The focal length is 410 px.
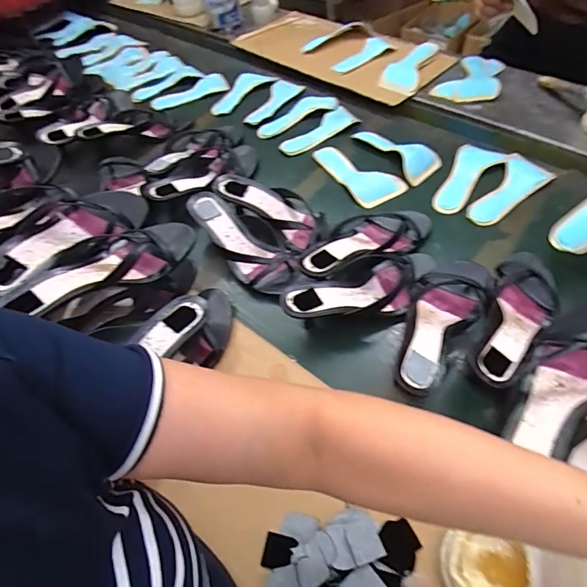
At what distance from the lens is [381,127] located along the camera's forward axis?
2.842 ft

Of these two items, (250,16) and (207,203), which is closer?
(207,203)

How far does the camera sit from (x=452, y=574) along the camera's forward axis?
35.2cm

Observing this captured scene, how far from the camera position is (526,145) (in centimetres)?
78.0

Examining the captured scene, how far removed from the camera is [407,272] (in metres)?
0.60

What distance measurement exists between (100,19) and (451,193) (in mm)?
1282

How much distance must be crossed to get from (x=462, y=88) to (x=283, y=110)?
15.30 inches

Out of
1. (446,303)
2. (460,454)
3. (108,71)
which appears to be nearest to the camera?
(460,454)

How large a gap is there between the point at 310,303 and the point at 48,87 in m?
0.92

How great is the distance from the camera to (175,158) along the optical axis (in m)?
0.79

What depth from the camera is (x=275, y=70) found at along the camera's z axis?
3.386 ft

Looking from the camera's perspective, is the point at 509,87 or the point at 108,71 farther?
the point at 108,71

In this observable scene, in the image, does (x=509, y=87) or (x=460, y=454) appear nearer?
(x=460, y=454)

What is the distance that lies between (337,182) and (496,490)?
24.37 inches

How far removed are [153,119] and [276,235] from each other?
46.6 cm

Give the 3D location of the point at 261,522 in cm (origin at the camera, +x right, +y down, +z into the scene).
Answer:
(-3.3, 23.6, 42.4)

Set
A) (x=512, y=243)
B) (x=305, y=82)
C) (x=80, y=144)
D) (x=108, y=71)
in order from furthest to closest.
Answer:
(x=108, y=71) → (x=305, y=82) → (x=80, y=144) → (x=512, y=243)

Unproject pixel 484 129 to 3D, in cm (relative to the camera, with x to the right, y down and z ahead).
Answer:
(37.9, -32.5, 81.5)

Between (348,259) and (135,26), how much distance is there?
3.981 feet

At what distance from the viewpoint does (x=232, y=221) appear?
2.175ft

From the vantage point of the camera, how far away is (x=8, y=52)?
3.767 feet

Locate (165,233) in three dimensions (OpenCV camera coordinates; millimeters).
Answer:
(-175, -83, 564)

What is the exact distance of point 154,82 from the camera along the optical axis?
1069mm
